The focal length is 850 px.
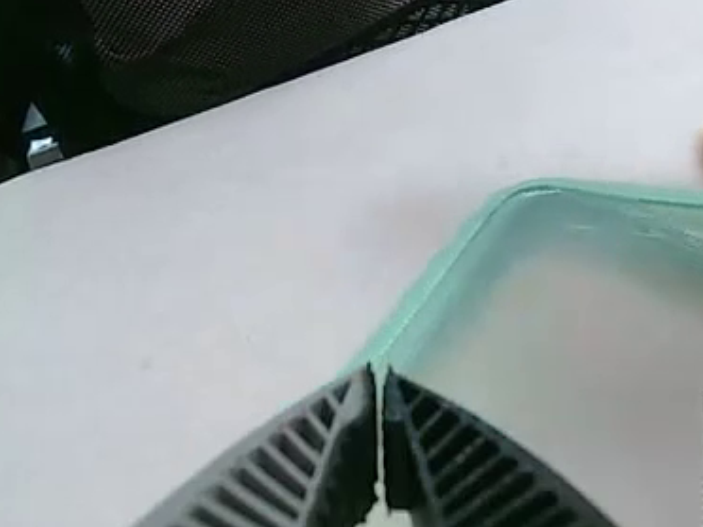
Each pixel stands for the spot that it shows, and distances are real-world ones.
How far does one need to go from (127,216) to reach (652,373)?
0.847 feet

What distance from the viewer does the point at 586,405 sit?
0.909ft

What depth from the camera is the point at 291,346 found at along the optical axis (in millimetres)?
315

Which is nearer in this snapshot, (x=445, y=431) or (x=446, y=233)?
(x=445, y=431)

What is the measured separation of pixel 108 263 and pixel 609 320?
0.223 metres

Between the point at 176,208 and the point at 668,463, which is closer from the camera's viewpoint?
the point at 668,463

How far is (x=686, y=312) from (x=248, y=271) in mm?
173

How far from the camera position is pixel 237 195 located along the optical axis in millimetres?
402

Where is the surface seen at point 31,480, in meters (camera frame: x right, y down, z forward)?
(-0.110, 0.075, 0.313)

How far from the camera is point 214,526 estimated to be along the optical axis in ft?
0.328

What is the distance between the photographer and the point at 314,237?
0.358 m

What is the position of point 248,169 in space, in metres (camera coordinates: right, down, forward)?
(-0.049, -0.046, 0.415)

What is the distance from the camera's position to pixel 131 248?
398 millimetres

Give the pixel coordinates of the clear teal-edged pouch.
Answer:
(617, 335)

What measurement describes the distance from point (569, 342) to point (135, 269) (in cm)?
19.4

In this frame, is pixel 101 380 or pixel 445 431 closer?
pixel 445 431

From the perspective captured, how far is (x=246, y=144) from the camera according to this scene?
0.432m

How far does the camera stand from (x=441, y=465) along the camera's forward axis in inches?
4.32
